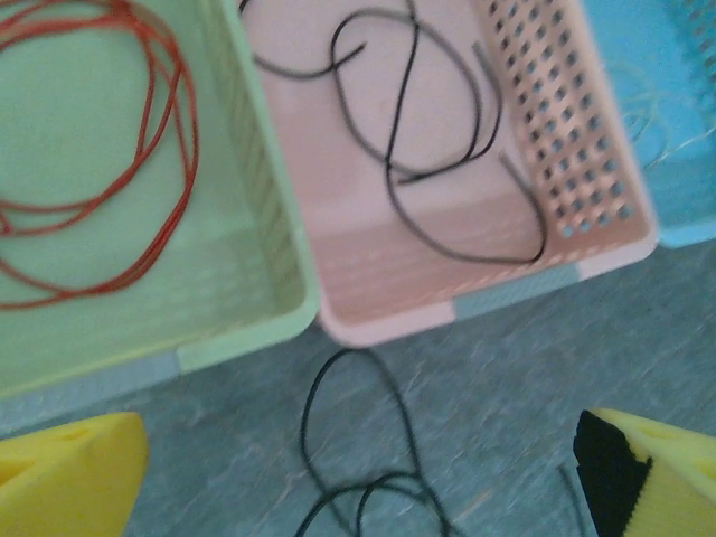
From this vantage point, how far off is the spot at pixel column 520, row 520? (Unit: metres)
0.296 m
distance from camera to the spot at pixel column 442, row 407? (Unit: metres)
0.295 m
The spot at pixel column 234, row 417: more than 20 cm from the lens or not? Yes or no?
yes
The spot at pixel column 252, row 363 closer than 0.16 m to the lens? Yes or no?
no
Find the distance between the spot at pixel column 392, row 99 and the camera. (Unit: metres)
0.318 m
